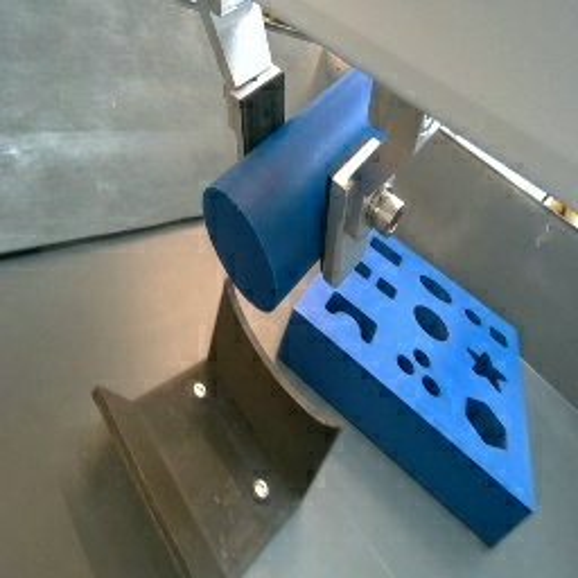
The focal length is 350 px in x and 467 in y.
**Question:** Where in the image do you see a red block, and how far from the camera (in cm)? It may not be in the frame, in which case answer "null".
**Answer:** null

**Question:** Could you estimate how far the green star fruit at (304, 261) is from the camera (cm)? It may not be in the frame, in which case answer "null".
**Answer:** null

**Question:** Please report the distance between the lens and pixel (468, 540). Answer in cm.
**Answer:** The depth is 29.7 centimetres.

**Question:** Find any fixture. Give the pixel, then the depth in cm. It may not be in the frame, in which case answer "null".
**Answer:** (215, 441), 26.4 centimetres

